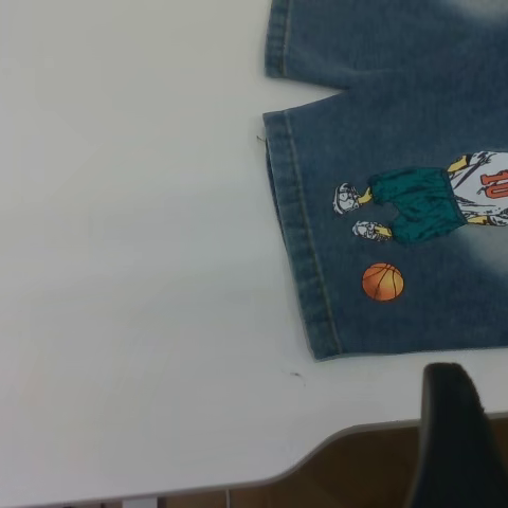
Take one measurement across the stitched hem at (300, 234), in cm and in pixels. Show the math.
True span ≈ 1.8 cm
Endpoints: (284, 238), (311, 232)
Apparent span = √((311 - 284)² + (238 - 232)²) = 28 px
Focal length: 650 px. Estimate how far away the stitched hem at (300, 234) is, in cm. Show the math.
Depth = focal length · true span / apparent span = 650 · 1.8 / 28 = 41.8 cm
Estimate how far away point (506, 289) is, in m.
0.410
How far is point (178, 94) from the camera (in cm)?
50.5
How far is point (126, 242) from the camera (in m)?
0.448
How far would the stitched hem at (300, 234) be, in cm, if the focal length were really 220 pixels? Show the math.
Depth = focal length · true span / apparent span = 220 · 1.8 / 28 = 14.1 cm
